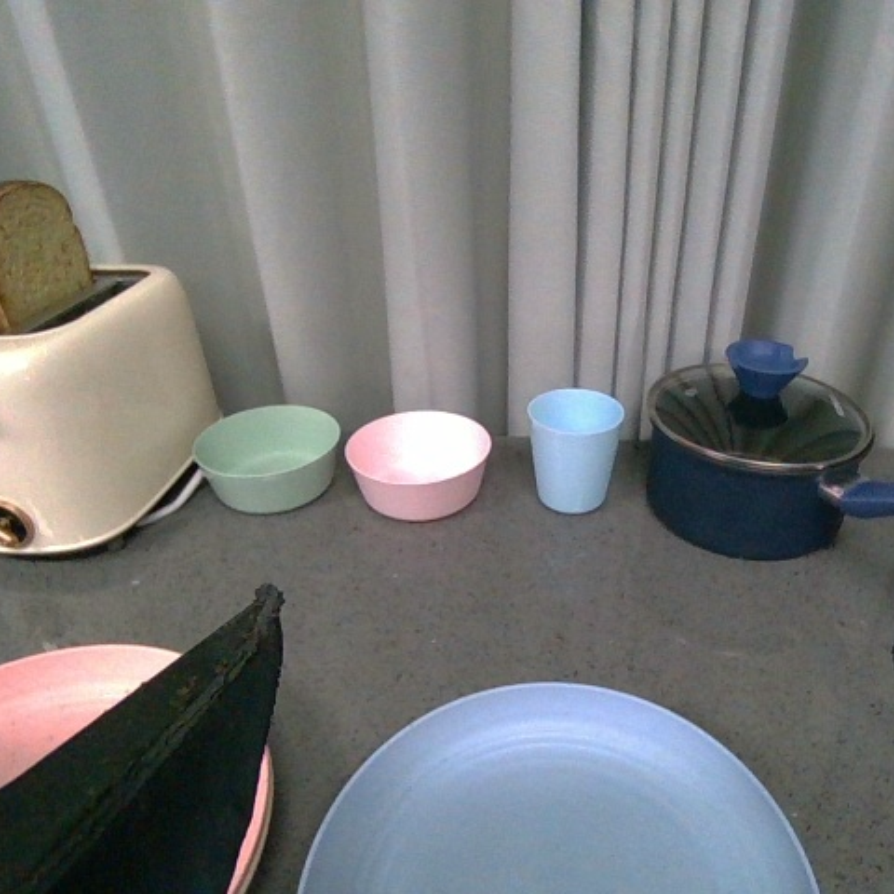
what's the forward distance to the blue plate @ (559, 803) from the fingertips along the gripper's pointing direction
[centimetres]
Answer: 16.0 cm
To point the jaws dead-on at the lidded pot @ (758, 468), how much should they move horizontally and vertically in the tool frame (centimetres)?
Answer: 15.1 cm to the right, then 18.8 cm down
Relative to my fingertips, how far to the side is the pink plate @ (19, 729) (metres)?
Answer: 0.280 m to the left
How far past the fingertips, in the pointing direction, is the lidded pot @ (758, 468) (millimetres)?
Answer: 354 mm
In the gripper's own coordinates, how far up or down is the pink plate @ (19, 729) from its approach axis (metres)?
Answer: 0.256 m down
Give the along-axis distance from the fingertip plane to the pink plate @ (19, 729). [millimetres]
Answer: 192 mm
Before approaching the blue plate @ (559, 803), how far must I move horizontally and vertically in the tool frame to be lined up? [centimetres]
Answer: 1.0 cm to the right, then 27.0 cm down
